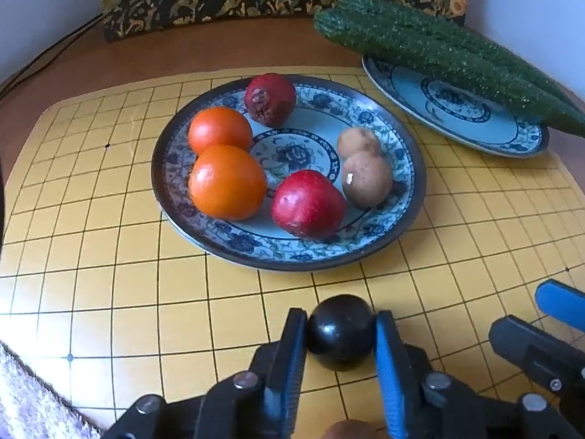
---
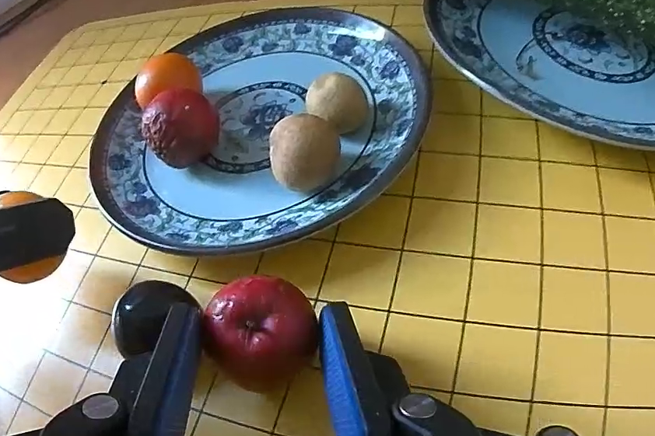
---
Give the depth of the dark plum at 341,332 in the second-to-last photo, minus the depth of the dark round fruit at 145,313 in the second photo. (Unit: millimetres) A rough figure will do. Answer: -32 millimeters
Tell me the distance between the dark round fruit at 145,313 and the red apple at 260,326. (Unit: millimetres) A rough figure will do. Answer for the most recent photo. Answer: roughly 41 millimeters
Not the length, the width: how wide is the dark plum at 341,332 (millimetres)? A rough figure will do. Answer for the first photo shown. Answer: roughly 24 millimeters
